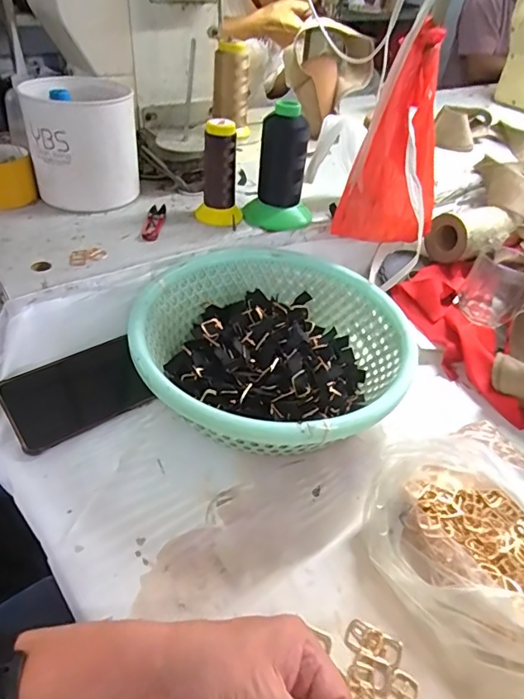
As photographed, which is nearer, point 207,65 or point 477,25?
point 207,65

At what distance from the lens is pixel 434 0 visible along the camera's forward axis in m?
0.478

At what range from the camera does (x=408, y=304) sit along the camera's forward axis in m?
0.662

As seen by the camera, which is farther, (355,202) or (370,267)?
(370,267)

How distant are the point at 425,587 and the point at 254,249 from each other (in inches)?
15.82

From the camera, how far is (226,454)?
1.567 feet

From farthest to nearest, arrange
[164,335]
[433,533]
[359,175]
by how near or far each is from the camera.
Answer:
1. [359,175]
2. [164,335]
3. [433,533]

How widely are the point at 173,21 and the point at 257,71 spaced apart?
647 mm

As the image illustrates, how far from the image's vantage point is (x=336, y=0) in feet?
2.749

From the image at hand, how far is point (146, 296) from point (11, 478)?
21.0 cm

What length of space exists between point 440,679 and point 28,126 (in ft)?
2.376

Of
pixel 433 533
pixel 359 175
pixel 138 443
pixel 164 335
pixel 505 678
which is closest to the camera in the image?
pixel 505 678

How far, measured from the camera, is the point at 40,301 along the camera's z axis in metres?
0.509

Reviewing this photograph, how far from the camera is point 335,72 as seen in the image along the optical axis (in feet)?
3.030

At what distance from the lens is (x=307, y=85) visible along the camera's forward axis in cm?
93.2

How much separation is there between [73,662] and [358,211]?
1.702 feet

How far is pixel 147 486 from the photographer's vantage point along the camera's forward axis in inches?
17.53

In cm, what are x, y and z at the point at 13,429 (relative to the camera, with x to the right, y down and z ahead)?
(-23.8, 7.6, 48.0)

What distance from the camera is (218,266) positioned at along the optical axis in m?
0.580

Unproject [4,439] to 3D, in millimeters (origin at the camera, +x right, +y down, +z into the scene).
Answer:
(-247, 87, 481)

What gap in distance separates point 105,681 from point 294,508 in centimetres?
20.5

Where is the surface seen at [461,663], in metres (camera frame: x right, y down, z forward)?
(0.137, 0.216, 0.343)

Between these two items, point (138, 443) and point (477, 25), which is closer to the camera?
point (138, 443)
